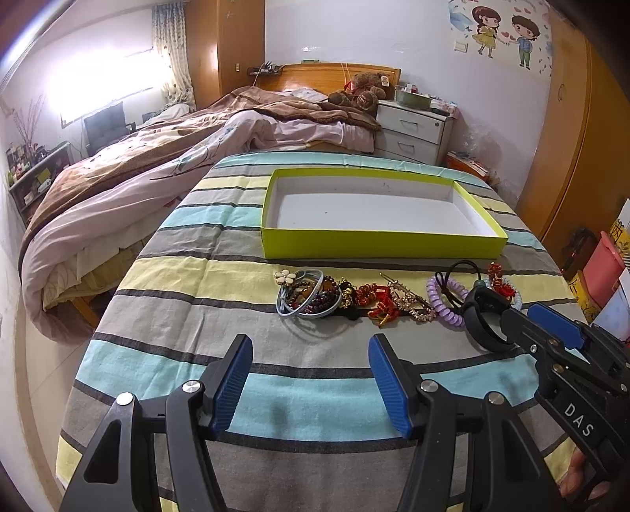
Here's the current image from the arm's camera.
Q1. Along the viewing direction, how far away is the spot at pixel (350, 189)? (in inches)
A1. about 13 inches

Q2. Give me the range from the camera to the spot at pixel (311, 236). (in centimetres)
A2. about 21 centimetres

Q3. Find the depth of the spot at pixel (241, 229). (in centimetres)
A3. about 25 centimetres

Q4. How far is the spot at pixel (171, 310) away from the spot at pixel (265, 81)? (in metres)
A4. about 2.54 metres

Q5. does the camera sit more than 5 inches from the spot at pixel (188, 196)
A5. yes

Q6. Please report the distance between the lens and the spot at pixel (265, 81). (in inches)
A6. about 70 inches

